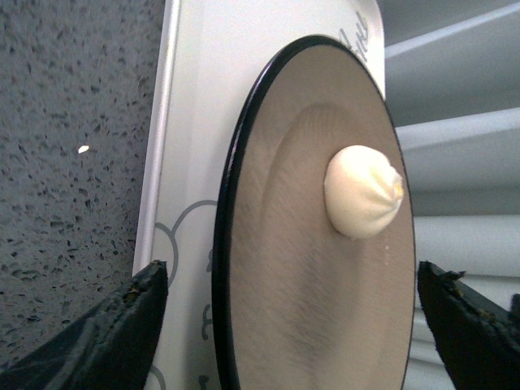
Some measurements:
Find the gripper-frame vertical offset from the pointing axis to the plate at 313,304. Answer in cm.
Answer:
7.3 down
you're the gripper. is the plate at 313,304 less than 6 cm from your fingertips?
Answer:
nope
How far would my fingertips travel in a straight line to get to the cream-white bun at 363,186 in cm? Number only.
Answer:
10.0
